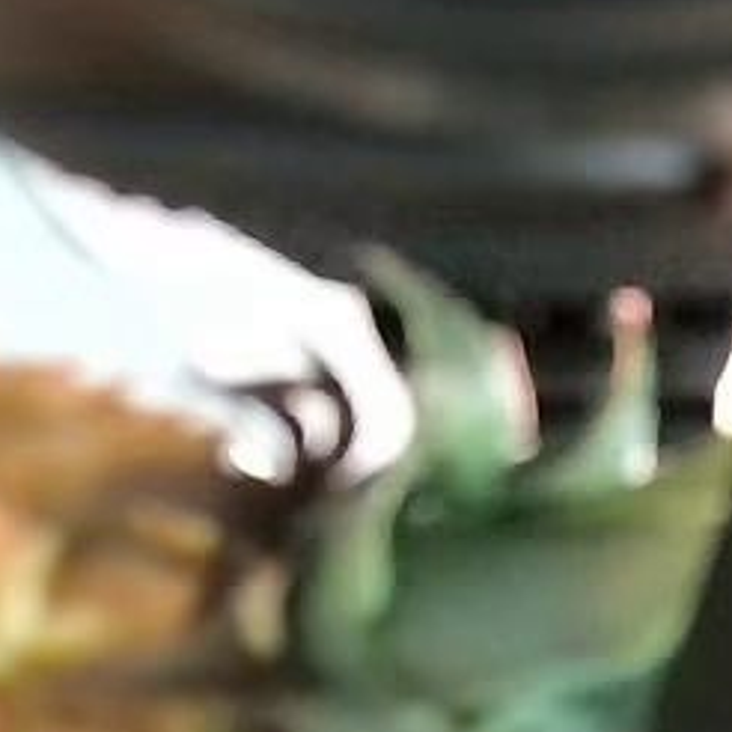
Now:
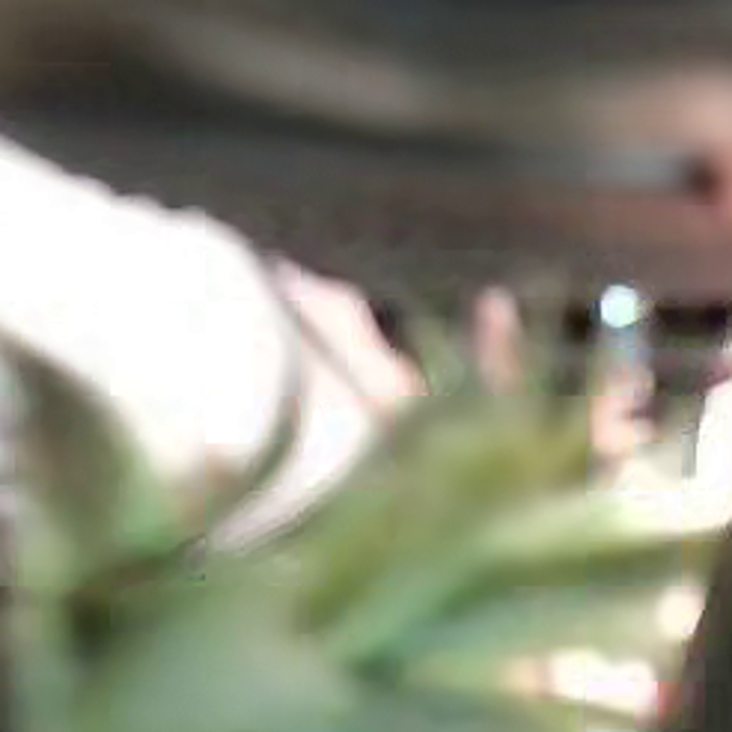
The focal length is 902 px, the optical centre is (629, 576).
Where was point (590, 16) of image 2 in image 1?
on the gripper
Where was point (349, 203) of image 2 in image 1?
on the gripper
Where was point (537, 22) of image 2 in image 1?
on the gripper
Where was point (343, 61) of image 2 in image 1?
on the gripper
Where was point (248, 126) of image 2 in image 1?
on the gripper
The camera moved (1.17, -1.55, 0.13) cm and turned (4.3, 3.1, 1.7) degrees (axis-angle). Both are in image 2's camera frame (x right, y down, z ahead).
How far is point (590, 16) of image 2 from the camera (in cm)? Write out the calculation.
Match in image 1: it moves with the camera, so can't triangulate
Depth ≈ 4.3 cm
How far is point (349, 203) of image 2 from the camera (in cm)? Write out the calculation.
Match in image 1: it moves with the camera, so can't triangulate
Depth ≈ 5.6 cm
